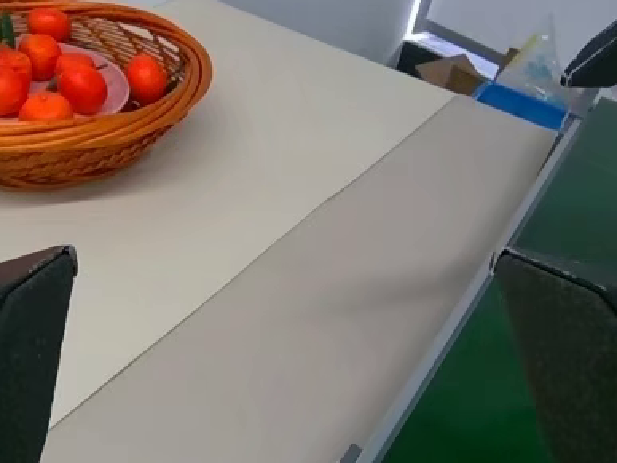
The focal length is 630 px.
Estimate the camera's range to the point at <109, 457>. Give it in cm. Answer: 29.1 centimeters
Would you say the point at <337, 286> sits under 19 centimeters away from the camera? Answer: No
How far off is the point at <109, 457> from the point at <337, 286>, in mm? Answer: 191 millimeters
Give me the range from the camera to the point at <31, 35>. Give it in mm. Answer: 503 millimeters
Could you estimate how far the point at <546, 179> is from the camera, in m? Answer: 0.468 meters
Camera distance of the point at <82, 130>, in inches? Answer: 14.9 inches
